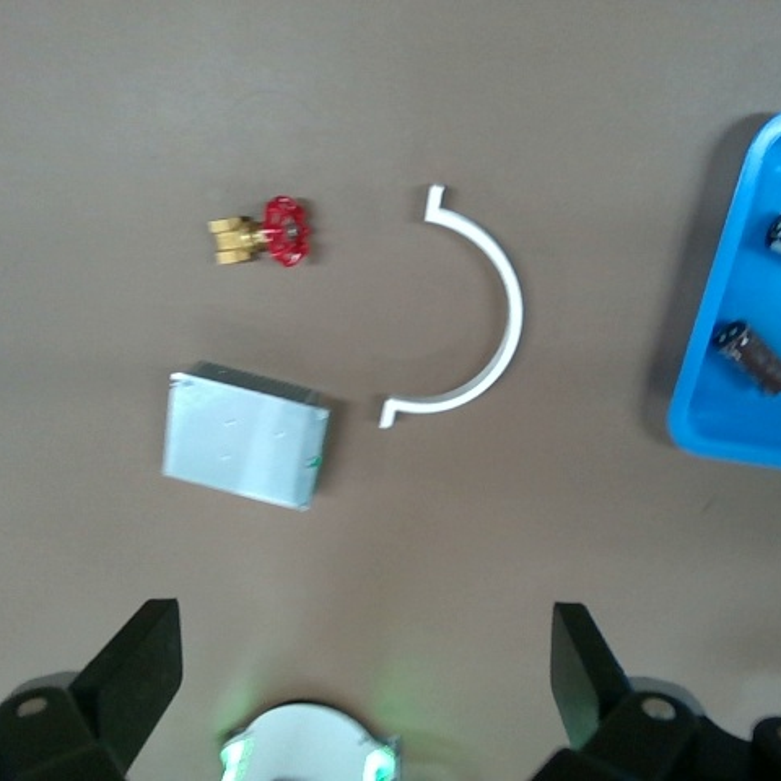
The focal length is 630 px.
fingertip distance (the capacitor at pixel (737,342)):
42.5 cm.
Euclidean distance to the white curved bracket from fingertips:
36.2 cm.
the red-handled brass valve offset from fingertips along pointing direction:
31.1 cm.
Wrist-cam up/down from the gripper axis toward the red-handled brass valve:
Up.
the red-handled brass valve sideways distance from gripper:
Left 8.0 cm.
